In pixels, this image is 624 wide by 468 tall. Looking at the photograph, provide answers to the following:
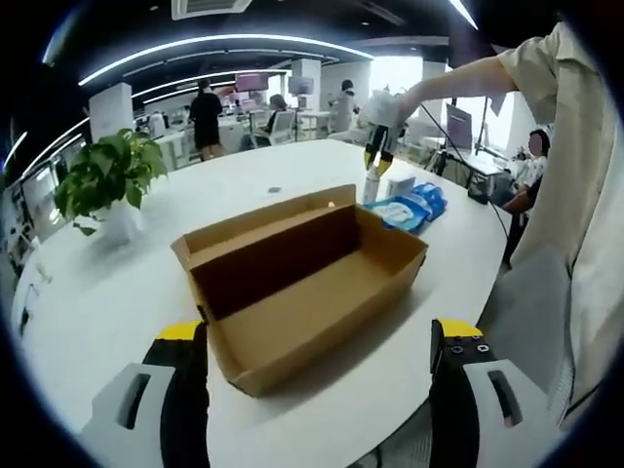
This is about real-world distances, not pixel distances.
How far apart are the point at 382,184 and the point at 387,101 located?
1.230 ft

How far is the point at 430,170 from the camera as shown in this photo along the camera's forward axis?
2078mm

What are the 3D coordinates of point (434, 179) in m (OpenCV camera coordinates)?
(0.490, -0.222, 0.761)

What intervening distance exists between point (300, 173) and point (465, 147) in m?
0.924

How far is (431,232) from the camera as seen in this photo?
449 millimetres

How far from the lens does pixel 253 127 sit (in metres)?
3.056

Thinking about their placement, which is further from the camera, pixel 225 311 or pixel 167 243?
pixel 167 243

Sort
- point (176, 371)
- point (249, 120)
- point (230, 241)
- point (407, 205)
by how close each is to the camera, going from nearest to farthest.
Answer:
point (176, 371) → point (230, 241) → point (407, 205) → point (249, 120)

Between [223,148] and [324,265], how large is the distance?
2.949 meters

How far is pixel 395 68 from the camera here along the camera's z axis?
3.769m

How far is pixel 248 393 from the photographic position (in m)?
0.156

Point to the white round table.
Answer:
(117, 292)

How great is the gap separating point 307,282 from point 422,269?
21.6cm

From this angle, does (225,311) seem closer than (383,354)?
No

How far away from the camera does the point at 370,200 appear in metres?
0.498

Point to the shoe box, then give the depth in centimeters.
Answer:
(302, 283), 32.2 centimeters

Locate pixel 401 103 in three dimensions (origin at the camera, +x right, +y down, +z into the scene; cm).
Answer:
(16.4, -25.6, 33.0)

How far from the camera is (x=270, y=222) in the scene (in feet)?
1.426

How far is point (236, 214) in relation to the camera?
1.611 feet

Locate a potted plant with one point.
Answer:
(105, 185)
